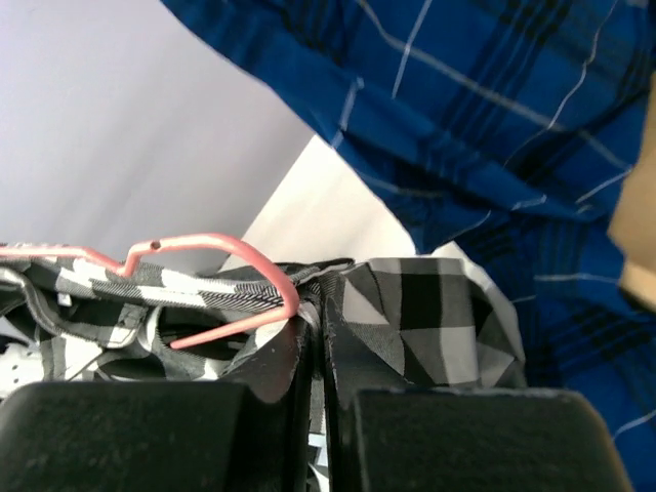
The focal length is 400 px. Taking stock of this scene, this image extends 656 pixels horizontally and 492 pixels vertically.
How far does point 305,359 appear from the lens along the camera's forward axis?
0.291 feet

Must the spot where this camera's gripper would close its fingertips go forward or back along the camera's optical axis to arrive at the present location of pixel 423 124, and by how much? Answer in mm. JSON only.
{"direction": "forward", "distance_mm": 53}

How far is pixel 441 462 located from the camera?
0.030 meters

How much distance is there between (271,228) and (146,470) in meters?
0.671

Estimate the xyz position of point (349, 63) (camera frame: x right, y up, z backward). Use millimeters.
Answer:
(11, 101, -217)

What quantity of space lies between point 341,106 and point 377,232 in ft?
1.101

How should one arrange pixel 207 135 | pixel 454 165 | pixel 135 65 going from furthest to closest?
pixel 207 135
pixel 135 65
pixel 454 165

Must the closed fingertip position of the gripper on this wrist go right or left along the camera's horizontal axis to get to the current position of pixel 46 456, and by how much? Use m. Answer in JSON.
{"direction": "left", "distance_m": 0.017}

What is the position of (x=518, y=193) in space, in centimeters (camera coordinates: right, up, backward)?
(11.1, 3.3, -23.4)

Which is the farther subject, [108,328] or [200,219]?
[200,219]

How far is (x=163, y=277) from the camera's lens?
169 mm

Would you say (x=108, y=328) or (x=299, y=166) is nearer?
(x=108, y=328)

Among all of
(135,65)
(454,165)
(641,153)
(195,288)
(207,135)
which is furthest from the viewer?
(207,135)

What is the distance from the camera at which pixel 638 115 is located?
31.3 cm

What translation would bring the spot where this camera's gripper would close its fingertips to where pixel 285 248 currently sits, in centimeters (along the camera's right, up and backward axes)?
(-6.3, 2.2, -48.8)

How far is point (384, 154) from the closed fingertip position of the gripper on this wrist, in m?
0.100

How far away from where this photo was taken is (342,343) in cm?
9.8

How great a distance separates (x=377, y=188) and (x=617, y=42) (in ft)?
0.664

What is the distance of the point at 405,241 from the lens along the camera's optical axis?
0.472 meters

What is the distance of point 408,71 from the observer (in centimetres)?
24.5

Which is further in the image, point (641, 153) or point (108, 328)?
point (641, 153)

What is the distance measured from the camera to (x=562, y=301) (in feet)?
0.972

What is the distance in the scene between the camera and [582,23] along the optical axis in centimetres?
24.5

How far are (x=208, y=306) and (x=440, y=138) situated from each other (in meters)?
0.140

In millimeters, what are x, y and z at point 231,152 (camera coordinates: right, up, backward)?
(-181, 181, -749)

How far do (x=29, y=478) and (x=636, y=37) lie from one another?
0.387 m

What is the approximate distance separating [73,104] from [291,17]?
56.9 cm
